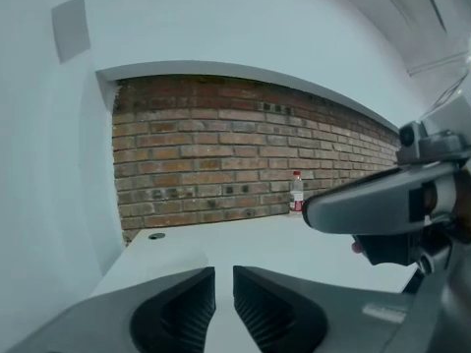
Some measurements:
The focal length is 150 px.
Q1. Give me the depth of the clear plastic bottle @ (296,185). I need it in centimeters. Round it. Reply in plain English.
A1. The distance from the camera to the clear plastic bottle @ (296,185) comes out to 64 cm.

